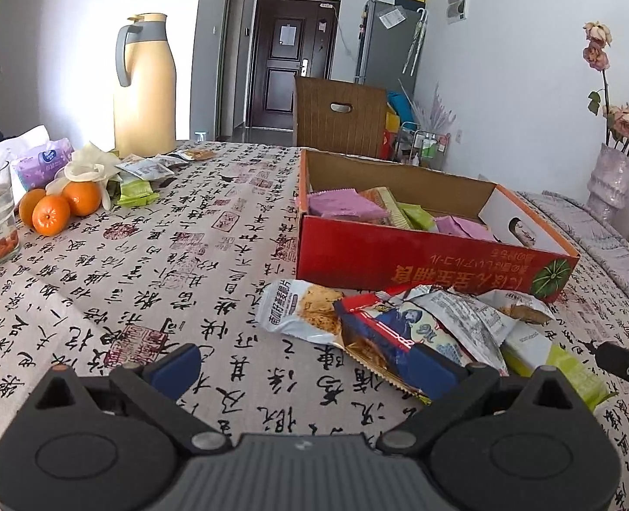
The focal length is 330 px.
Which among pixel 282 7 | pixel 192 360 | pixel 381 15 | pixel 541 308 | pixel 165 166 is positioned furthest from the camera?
pixel 282 7

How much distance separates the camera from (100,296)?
240mm

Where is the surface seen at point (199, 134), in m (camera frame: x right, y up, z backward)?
(-1.055, 1.123, -2.728)

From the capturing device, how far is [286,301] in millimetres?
250

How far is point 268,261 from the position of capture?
0.319 meters

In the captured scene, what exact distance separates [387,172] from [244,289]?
29.4cm

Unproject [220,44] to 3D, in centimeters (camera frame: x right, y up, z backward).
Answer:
(-96.8, 222.5, -279.2)

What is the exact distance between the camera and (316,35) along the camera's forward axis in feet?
12.692

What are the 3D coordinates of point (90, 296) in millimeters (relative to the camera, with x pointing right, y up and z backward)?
(-197, -34, -235)

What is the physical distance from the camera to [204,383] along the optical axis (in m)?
0.190

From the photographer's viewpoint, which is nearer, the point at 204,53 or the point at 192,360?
the point at 192,360

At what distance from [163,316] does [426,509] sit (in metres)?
0.240

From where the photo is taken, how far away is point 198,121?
2.687m

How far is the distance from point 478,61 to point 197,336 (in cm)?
209.3

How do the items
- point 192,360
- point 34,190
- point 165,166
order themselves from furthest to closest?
point 165,166, point 34,190, point 192,360

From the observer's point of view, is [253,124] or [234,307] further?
[253,124]

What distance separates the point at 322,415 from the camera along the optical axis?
0.601 ft

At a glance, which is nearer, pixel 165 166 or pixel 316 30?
pixel 165 166

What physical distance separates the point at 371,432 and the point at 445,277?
0.169 m

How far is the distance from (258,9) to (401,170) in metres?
4.733

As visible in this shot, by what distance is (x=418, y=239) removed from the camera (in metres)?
0.264

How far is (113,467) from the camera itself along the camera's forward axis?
41 mm

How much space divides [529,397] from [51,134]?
12.763 ft
